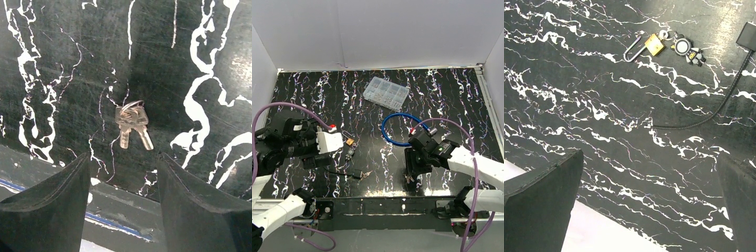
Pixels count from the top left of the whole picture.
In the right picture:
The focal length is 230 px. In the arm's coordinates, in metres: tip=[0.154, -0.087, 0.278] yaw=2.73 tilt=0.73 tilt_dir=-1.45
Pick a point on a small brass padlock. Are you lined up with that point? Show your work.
Small brass padlock: pixel (656, 44)
Spot straight below the gripper: (715, 101)
Gap right in the picture ≈ -0.106 m
Gap up in the picture ≈ 0.093 m
Picture right, in the arm's axes = (cos(yaw), sin(yaw)) = (cos(2.73), sin(2.73)) = (-0.916, 0.400)
Picture up, in the arm's axes = (-sin(yaw), cos(yaw)) = (-0.400, -0.916)
Move = gap right × picture right + gap up × picture up = -0.106 × (-0.916, 0.400) + 0.093 × (-0.400, -0.916) = (0.060, -0.128) m
New position = tip + move = (0.154, -0.087) + (0.060, -0.128) = (0.214, -0.215) m
Distance to move = √(0.060² + (-0.128)²) = 0.141 m
Lined up (within 0.02 m)? 0.141 ≥ 0.02, so no
